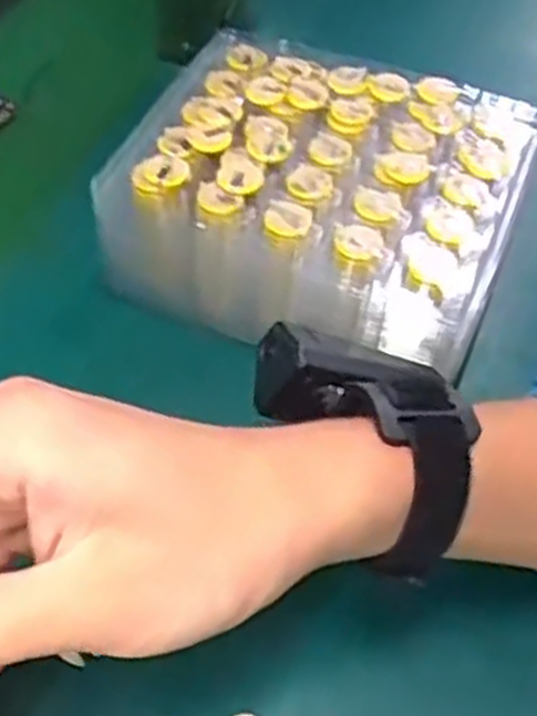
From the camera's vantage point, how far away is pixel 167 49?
52.3cm

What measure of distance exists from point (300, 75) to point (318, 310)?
0.128 m

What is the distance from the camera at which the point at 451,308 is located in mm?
353

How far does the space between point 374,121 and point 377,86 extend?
2.2 centimetres

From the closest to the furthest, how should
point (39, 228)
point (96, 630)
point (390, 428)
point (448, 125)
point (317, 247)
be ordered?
point (96, 630) < point (390, 428) < point (317, 247) < point (448, 125) < point (39, 228)

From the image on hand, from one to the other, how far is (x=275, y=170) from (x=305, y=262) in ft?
0.160

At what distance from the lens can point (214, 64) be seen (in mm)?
439

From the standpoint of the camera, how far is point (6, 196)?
47.9cm

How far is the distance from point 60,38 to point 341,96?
251 mm

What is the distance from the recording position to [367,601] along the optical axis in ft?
1.088

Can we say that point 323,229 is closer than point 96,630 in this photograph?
No

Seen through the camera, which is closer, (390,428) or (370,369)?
(390,428)

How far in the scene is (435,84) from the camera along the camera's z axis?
0.421 m

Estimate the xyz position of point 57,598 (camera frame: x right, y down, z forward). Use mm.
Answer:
(-53, 61, 219)

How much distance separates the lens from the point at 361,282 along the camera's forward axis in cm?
35.7

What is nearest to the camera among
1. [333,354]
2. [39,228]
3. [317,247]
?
[333,354]

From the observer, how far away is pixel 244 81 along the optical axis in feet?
1.392

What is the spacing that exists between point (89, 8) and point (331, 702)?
0.444 metres

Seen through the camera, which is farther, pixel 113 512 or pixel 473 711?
pixel 473 711

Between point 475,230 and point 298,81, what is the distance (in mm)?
119

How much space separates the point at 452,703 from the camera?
321 mm

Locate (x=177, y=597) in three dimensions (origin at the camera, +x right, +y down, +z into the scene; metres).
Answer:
(-0.024, 0.062, 0.228)

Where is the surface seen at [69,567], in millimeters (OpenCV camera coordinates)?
(-51, 53, 221)
